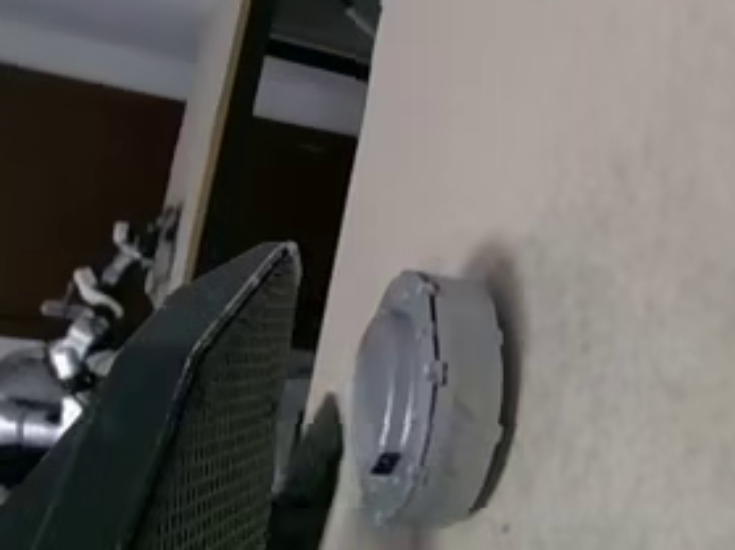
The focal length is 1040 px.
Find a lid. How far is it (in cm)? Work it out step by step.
Location: (428, 393)
Edges: (420, 527), (438, 275)
Size in the image = sqrt((438 - 420)^2 + (527 - 275)^2) = 253 px
Real size: about 8.6 cm
Distance = focal length * real size / size in the image = 1040 * 8.6 / 253 = 35.4 cm
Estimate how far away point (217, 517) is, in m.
0.079
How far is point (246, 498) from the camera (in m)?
0.087
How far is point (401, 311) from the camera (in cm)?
38.3
